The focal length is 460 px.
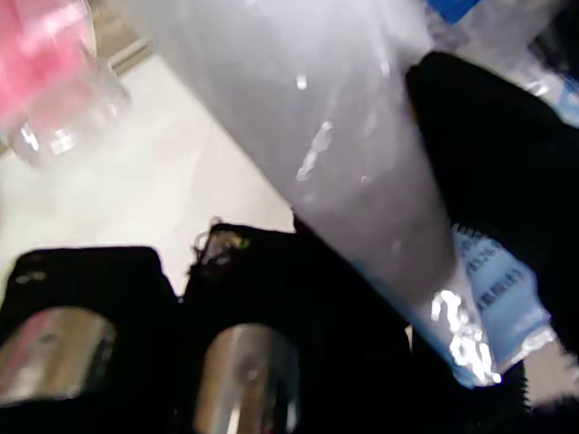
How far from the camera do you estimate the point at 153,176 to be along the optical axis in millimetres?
660

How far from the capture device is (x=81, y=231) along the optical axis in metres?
0.63

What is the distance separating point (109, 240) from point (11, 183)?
0.428ft

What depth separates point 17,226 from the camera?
1.990ft

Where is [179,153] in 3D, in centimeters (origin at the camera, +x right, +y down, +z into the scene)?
(-15.3, -9.1, 67.3)

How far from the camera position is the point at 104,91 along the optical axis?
18.2 cm

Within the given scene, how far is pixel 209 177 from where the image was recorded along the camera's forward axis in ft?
2.24

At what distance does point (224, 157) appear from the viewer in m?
0.69

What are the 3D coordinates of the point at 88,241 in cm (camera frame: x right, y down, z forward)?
(-25.5, 3.1, 63.0)

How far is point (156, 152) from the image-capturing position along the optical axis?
66.4cm

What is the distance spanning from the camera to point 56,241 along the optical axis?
619 mm

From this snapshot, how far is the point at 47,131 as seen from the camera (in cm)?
17.4

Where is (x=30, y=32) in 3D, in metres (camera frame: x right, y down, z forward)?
(-0.086, -0.062, 0.163)
